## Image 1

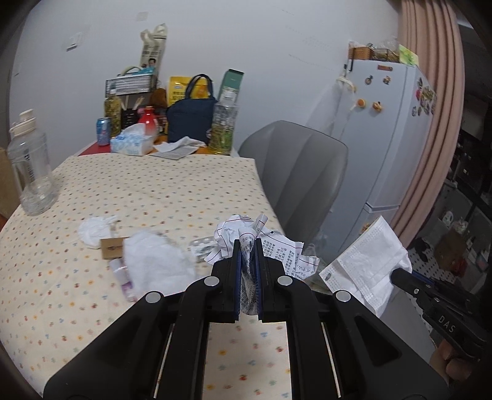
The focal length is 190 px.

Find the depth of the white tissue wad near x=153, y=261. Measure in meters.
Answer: Looks like 0.174 meters.
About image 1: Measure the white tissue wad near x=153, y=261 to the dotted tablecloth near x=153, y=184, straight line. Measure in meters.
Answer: ~0.294 meters
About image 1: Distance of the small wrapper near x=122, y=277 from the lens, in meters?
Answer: 0.168 meters from the camera.
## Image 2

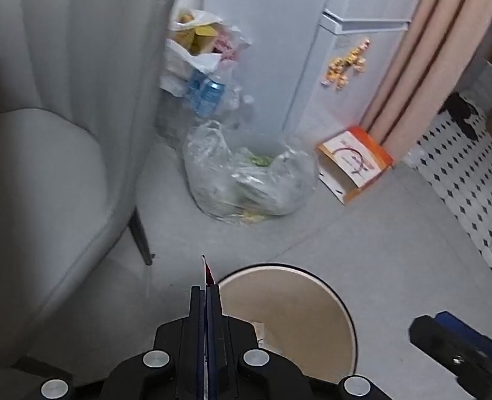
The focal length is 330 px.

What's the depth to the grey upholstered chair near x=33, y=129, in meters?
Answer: Roughly 0.478 meters from the viewpoint.
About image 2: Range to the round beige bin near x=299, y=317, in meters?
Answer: The round beige bin near x=299, y=317 sits about 0.534 meters away.
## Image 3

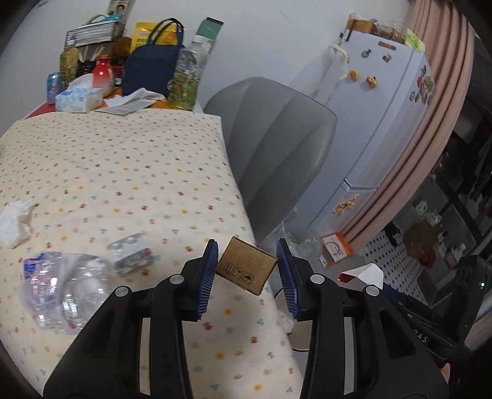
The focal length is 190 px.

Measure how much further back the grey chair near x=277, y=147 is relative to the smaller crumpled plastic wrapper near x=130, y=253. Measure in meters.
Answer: That's about 0.432 meters.
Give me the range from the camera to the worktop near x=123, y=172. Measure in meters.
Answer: I'd say 0.244 meters.
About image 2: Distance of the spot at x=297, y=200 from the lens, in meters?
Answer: Somewhere near 0.870 meters.
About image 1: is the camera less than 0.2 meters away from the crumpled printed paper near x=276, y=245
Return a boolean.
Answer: true
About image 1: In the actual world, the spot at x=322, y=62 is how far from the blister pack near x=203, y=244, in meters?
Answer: 1.256 meters or so.
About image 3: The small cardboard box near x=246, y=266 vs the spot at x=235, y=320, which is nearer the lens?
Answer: The small cardboard box near x=246, y=266.
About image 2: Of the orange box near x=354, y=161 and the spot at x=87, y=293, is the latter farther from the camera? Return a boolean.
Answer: false
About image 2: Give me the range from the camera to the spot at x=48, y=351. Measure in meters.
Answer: Approximately 0.641 meters.
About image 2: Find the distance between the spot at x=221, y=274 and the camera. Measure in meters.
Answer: 0.880 meters or so.
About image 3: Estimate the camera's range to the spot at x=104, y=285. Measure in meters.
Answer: 0.130 meters, roughly.
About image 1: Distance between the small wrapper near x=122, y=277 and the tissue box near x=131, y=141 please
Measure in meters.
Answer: Estimated: 0.496 meters.
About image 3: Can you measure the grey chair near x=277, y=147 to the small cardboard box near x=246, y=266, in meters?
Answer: Roughly 0.524 meters in a straight line.
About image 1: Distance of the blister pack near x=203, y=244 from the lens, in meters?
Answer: The camera is 0.298 meters from the blister pack near x=203, y=244.
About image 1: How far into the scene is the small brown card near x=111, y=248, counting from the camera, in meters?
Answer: That's 0.190 meters.
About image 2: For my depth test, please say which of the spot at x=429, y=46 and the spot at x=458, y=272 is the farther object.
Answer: I'd go with the spot at x=458, y=272.
